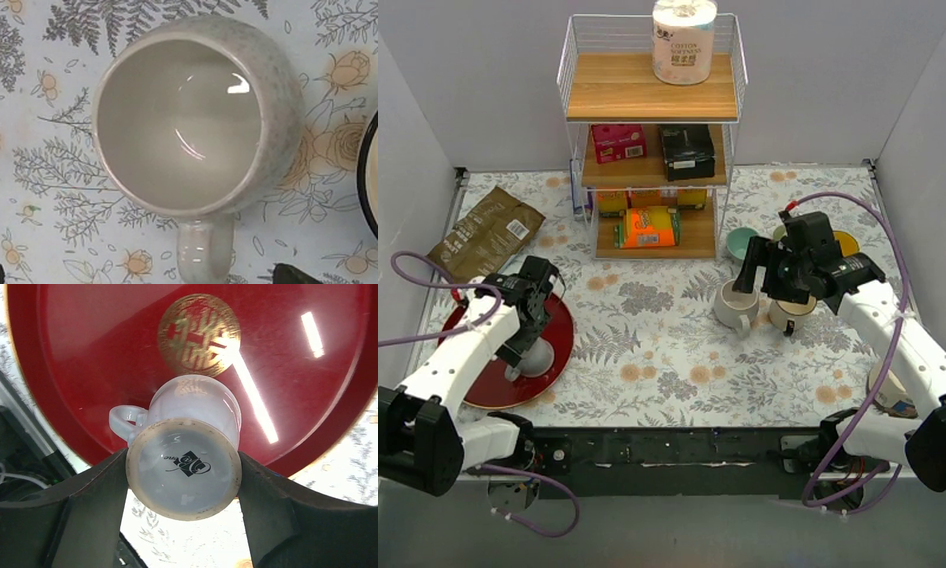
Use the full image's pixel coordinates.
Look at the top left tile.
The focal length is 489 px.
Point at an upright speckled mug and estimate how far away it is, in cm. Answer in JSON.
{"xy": [194, 127], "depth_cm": 27.7}
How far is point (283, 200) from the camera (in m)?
0.28
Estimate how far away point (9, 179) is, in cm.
35.3
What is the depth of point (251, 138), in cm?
27.1
